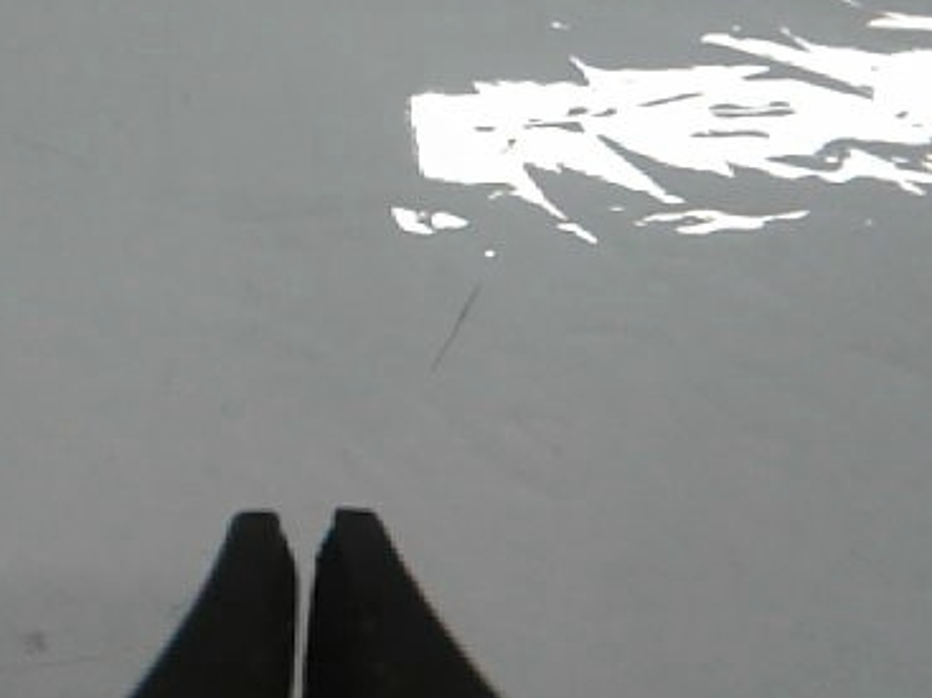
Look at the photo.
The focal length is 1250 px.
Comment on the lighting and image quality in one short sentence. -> The image is slightly soft, with an overexposed white glare in the upper right.
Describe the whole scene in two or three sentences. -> Two dark, tapered gripper fingers reach up from the bottom edge over a plain grey surface. A jagged bright white reflection stretches across the upper right, and a thin dark line sits near the middle. Otherwise the surface is empty apart from a few faint smudges.
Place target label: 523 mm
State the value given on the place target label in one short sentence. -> The place target label gives 523 mm.
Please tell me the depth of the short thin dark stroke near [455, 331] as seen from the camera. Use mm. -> Looks like 216 mm.
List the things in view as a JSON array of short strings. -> ["two dark gripper fingers", "grey surface", "bright white reflection", "thin dark line", "faint smudges"]
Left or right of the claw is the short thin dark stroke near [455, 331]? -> Should be right.
